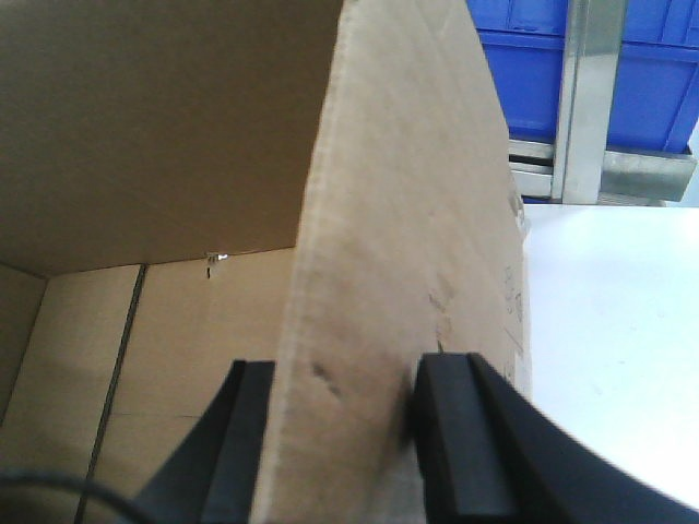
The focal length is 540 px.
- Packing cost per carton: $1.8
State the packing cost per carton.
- The packing cost per carton is $1.8.
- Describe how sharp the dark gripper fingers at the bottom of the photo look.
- The dark gripper fingers look blurry and out of focus.
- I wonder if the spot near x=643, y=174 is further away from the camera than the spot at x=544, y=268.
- yes
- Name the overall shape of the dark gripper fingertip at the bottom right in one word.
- Wedge
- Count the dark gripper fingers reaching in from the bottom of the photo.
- Two fingers
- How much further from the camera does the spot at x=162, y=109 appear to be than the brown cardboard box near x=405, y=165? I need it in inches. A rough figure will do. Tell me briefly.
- By about 5 inches.
